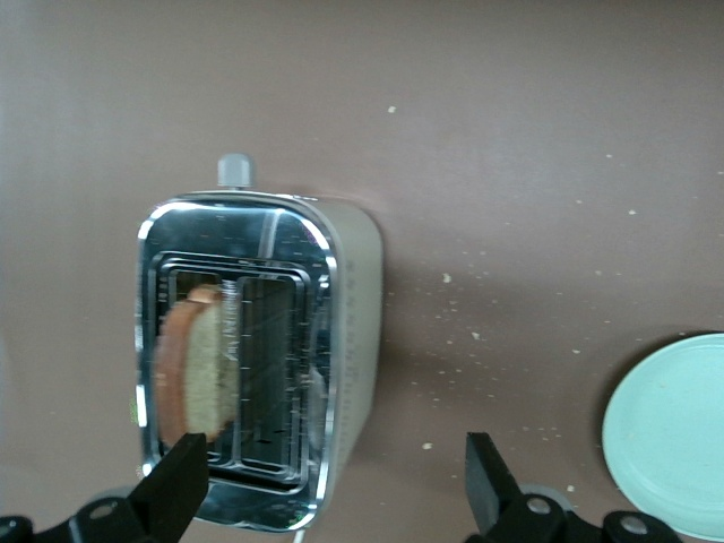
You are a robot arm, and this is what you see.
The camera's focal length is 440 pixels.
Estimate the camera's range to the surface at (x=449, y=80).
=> About 42.2 cm.
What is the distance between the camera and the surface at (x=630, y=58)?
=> About 38.8 cm.
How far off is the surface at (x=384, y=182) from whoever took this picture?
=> About 44.8 cm.
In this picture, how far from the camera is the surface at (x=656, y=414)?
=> About 42.0 cm.
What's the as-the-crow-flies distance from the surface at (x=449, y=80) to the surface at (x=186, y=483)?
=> About 40.7 cm.
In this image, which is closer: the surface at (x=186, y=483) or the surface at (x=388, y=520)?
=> The surface at (x=186, y=483).
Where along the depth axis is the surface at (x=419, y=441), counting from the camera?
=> About 47.9 cm.
